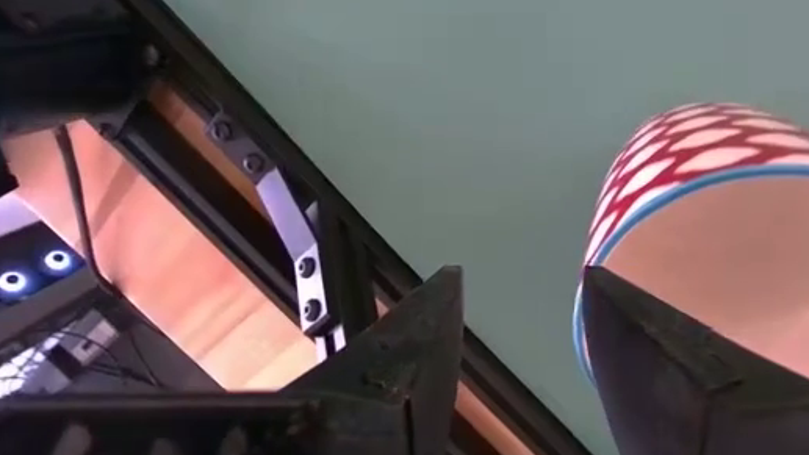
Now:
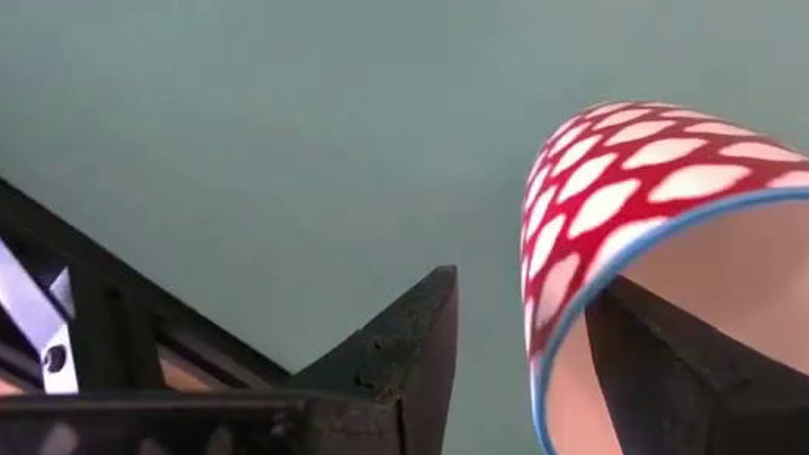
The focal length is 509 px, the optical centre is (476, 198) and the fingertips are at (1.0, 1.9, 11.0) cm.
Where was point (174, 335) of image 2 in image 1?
[381, 270]
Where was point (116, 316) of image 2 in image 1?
[345, 249]
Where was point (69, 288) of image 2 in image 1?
[317, 215]
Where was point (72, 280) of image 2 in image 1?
[319, 210]
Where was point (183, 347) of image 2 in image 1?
[388, 283]
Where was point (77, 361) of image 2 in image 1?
[322, 273]
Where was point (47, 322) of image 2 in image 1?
[302, 239]
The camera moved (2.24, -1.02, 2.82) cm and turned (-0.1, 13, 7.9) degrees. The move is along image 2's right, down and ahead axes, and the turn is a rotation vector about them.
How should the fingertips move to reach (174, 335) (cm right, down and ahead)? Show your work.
Same point in image 1: (381, 270)
Lens distortion: small
Corrected for the turn = (381, 270) rotated by (0.1, -13, -7.9) degrees = (266, 296)
Parallax in x = 266 - 174 = 92 px
Pixels from centre = 266 - 476 = -210 px
Depth = (focal length * move right - pixels from centre * move ahead) / parallax = (509 * 2.24 - (-210) * 2.82) / 92 = (1140.16 - (-592.2)) / 92 = 1732.36 / 92 = 18.8 cm
Right of the camera: about -11.3 cm
Down from the camera: about 5.1 cm
From the fingertips = (right, down, depth) - fingertips = (-11.3, 5.1, 18.8) - (1.0, 1.9, 11.0) = (-12.3, 3.2, 7.8) cm
Between the fingers? no
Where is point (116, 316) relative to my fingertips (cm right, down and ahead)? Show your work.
Same point in image 1: (345, 249)
Lens distortion: small
Corrected for the turn = (345, 249) rotated by (0.1, -13, -7.9) degrees = (222, 280)
Parallax in x = 222 - 116 = 106 px
Pixels from centre = 222 - 476 = -254 px
Depth = (focal length * move right - pixels from centre * move ahead) / parallax = (509 * 2.24 - (-254) * 2.82) / 106 = (1140.16 - (-716.28)) / 106 = 1856.44 / 106 = 17.5 cm
Right of the camera: about -12.6 cm
Down from the camera: about 4.1 cm
From the fingertips = (right, down, depth) - fingertips = (-12.6, 4.1, 17.5) - (1.0, 1.9, 11.0) = (-13.6, 2.2, 6.5) cm
Between the fingers? no
